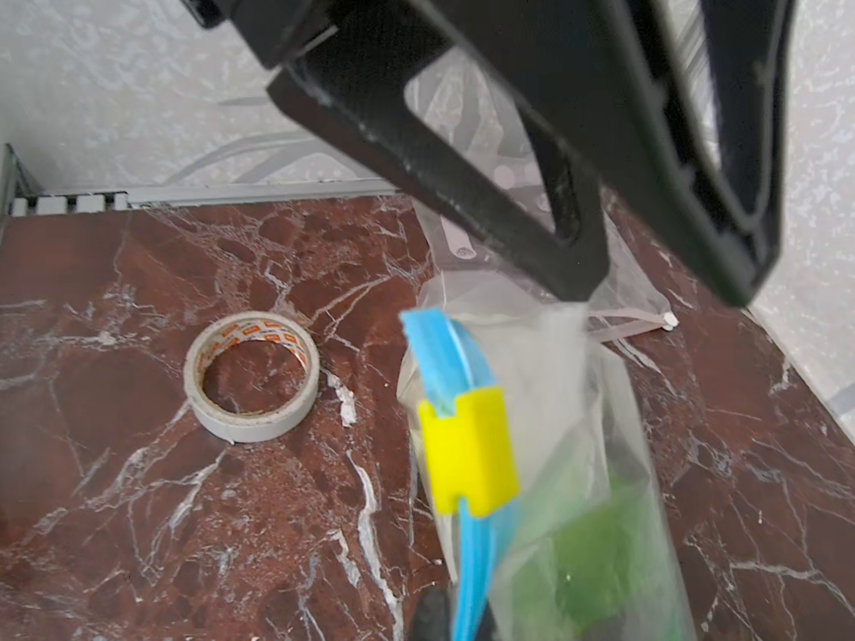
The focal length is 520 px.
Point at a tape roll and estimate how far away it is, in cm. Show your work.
Position in the image: (251, 326)
Opposite edges: (252, 311), (252, 442)
Size in the image = 442 - 311 = 131 px
Physical size ≈ 9.6 cm
Depth = focal length · physical size / size in the image = 520 · 9.6 / 131 = 38.1 cm
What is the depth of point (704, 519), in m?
0.42
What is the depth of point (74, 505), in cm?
32.3
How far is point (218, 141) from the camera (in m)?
0.54
